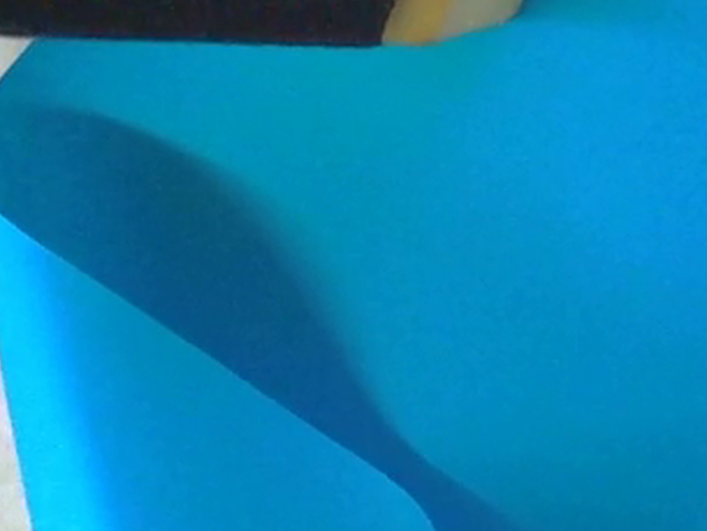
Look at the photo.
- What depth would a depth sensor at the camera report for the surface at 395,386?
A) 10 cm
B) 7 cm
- A
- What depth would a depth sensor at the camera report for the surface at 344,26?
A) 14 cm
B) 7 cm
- B
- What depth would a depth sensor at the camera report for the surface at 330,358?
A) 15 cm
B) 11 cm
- B
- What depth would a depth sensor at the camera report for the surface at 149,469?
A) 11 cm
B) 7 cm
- A
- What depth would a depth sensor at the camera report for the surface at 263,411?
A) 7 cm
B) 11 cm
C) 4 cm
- B
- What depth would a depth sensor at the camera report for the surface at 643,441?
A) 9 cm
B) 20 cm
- A
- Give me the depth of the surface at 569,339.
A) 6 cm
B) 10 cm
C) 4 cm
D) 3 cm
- B
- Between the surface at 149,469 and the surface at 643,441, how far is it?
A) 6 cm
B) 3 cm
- A
